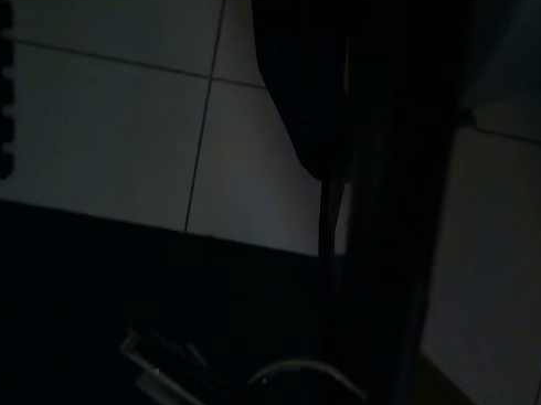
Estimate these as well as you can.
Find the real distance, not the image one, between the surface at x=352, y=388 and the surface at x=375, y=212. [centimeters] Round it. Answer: 5 cm
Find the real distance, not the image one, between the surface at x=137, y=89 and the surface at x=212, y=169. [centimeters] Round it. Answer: 16 cm
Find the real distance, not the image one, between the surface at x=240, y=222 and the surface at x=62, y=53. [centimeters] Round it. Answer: 36 cm
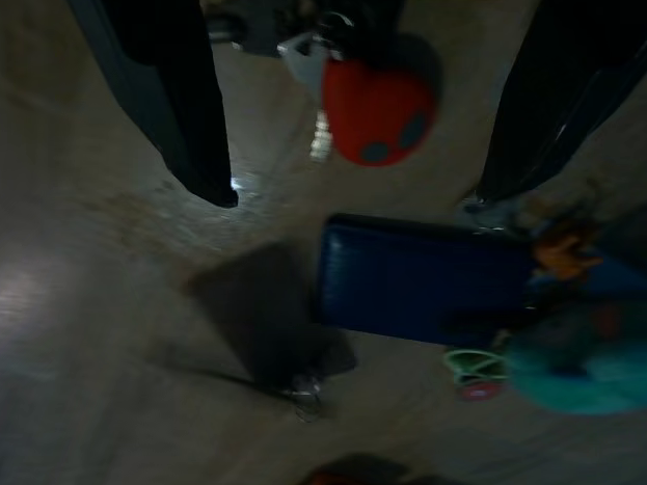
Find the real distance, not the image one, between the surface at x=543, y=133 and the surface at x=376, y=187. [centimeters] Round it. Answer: 17 cm
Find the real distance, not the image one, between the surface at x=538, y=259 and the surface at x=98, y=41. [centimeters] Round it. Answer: 26 cm
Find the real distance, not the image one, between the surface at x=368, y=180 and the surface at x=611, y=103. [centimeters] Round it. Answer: 18 cm
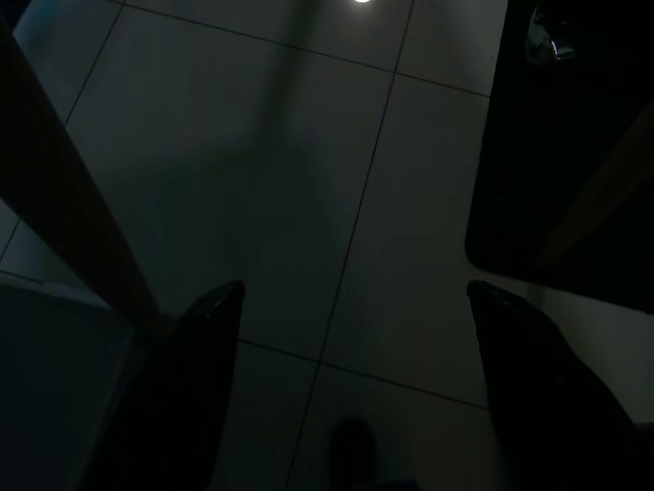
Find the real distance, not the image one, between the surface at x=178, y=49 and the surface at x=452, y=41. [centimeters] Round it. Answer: 55 cm
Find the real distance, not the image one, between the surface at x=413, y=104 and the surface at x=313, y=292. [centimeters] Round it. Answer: 41 cm
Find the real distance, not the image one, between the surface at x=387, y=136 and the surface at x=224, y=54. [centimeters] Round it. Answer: 37 cm
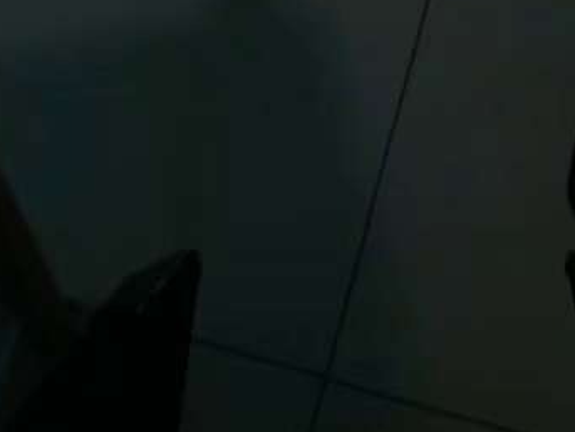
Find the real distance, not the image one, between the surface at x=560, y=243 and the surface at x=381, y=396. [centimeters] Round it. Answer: 24 cm
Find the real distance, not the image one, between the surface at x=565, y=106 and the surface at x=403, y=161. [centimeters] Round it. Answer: 19 cm
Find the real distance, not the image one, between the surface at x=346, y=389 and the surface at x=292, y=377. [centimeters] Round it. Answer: 5 cm
